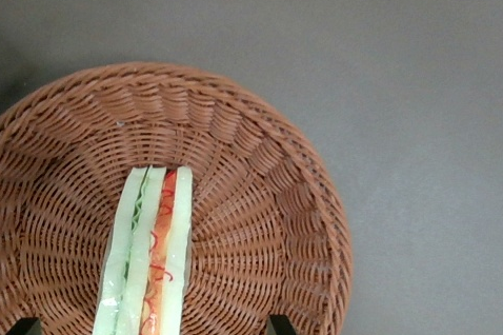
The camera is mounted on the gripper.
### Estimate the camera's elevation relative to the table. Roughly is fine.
334 millimetres

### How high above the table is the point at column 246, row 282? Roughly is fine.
18 millimetres

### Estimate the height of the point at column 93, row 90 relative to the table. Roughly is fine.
50 millimetres

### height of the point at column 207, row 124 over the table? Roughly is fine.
23 millimetres

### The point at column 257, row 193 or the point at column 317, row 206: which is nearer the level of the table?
the point at column 257, row 193

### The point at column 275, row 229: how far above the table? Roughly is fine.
15 millimetres

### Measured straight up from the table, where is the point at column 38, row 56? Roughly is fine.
0 millimetres

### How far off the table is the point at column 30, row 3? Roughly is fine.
0 millimetres

